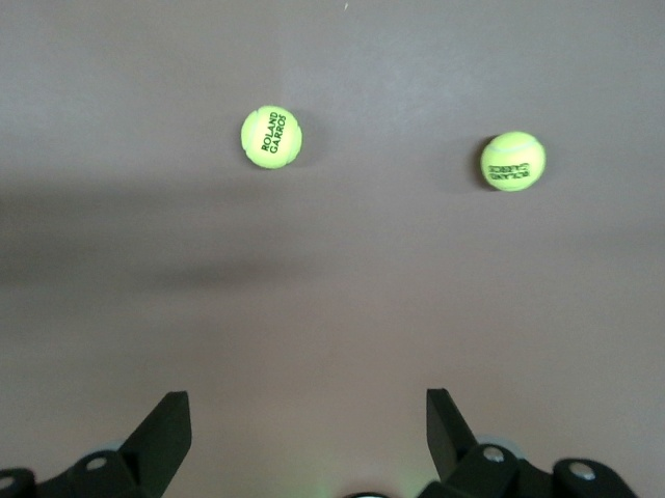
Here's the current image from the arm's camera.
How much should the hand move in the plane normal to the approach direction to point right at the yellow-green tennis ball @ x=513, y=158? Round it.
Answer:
0.21 m to the right / 0.13 m up
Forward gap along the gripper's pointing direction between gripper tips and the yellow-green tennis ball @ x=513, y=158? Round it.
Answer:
about 0.30 m
